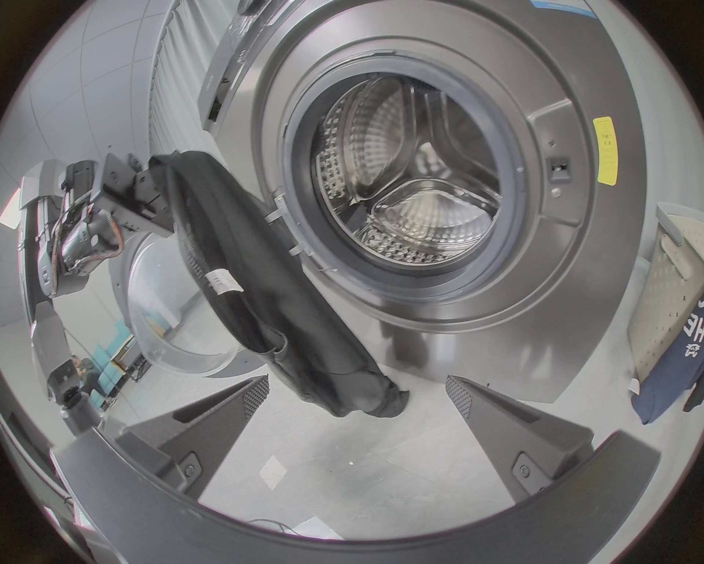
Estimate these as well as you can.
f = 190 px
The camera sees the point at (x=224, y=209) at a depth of 13.6 centimetres.
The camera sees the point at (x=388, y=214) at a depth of 56.4 centimetres.
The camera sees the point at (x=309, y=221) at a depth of 33.3 centimetres.
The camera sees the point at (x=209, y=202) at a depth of 13.0 centimetres.
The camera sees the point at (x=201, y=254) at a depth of 12.1 centimetres.
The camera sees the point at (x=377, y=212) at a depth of 58.1 centimetres.
